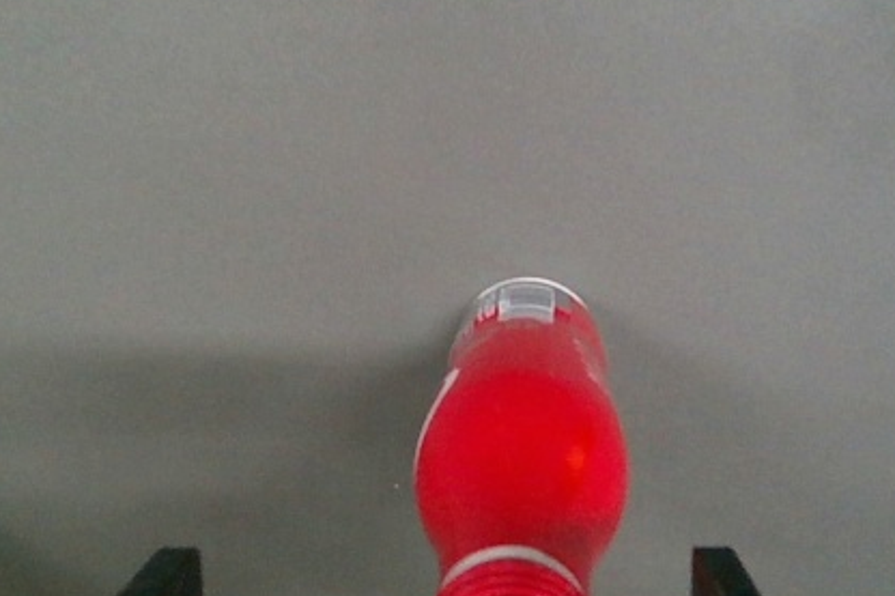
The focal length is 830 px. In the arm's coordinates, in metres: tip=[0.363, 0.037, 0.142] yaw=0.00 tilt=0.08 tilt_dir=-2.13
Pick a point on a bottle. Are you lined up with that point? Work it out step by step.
Bottle: at (521, 474)
Going straight down, the gripper lands at: (438, 563)
Error right in the picture ≈ 0.016 m
Error up in the picture ≈ 0.012 m
Picture right, in the arm's axes = (cos(yaw), sin(yaw)) = (cos(0.00), sin(0.00)) = (1.000, 0.000)
Picture up, in the arm's axes = (-sin(yaw), cos(yaw)) = (0.000, 1.000)
Move = error right · picture right + error up · picture up = 0.016 · (1.000, 0.000) + 0.012 · (0.000, 1.000) = (0.016, 0.012) m
New position = tip + move = (0.363, 0.037) + (0.016, 0.012) = (0.379, 0.049) m
Distance to move = √(0.016² + 0.012²) = 0.02000 m
Lined up (within 0.02 m)? 0.02000 ≥ 0.02, so no
